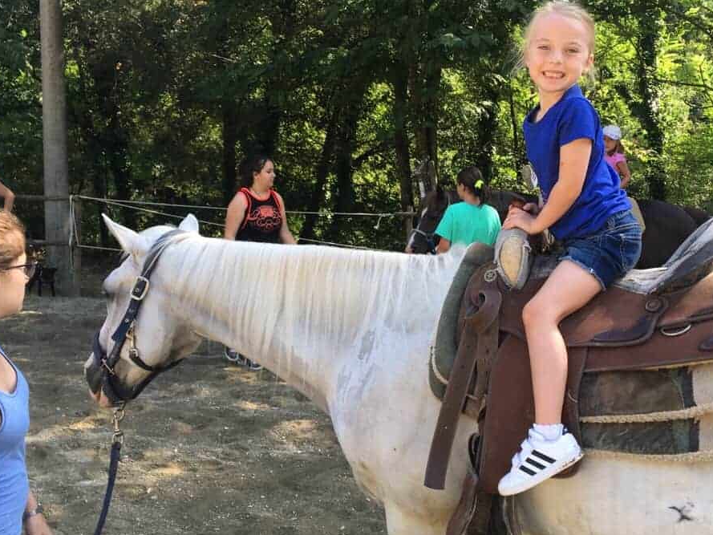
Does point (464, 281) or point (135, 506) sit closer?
point (464, 281)

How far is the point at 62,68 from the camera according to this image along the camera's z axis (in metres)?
9.62

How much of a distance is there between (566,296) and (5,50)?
9663 mm

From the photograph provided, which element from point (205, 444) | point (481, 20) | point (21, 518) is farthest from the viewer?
point (481, 20)

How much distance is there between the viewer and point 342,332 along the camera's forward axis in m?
2.10

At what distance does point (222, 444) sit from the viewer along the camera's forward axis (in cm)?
434

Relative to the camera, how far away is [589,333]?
5.38 feet

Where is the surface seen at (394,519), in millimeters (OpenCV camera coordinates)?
(113, 729, 1920)

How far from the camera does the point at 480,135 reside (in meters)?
13.6

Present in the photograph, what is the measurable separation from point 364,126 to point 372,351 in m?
12.6

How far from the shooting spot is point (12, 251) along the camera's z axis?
4.78ft

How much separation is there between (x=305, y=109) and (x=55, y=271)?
5.81 m

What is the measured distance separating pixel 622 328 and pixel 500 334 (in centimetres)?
31

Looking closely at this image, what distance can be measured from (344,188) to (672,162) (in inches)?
287

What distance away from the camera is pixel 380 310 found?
6.69 feet

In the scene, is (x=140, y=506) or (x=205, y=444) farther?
(x=205, y=444)

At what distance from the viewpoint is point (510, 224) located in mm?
1813

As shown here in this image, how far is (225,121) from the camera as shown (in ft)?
44.1

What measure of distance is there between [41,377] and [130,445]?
170cm

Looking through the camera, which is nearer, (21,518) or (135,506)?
(21,518)

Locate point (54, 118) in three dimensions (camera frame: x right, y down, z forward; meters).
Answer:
(-4.27, -2.11, 9.64)

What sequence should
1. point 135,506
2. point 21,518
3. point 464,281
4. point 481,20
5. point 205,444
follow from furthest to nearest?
1. point 481,20
2. point 205,444
3. point 135,506
4. point 464,281
5. point 21,518

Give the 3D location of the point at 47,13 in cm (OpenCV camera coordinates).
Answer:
(-425, -351, 940)
